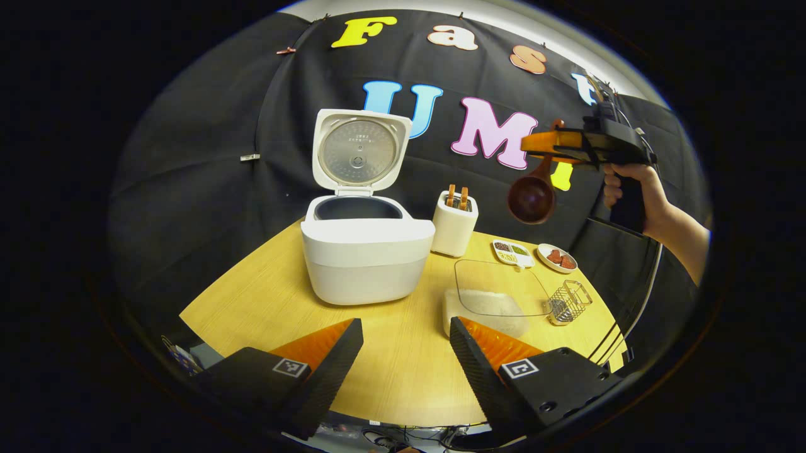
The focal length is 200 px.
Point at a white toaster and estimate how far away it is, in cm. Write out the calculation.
Pixel: (454, 223)
Edge pixels: (433, 215), (474, 226)
Span in pixels = √((474 − 433)² + (226 − 215)²) = 42 px
Actual span ≈ 11.9 cm
Distance = focal length × actual span ÷ span in pixels = 200 × 11.9 ÷ 42 = 56.7 cm
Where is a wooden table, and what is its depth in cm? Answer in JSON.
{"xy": [270, 296], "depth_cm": 32.7}
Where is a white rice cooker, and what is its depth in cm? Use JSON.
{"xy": [365, 258], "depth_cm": 29.0}
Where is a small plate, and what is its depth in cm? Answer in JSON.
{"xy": [558, 258], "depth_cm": 63.7}
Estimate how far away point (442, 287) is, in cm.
46.1
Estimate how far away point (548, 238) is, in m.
0.794
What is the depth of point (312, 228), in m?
0.271
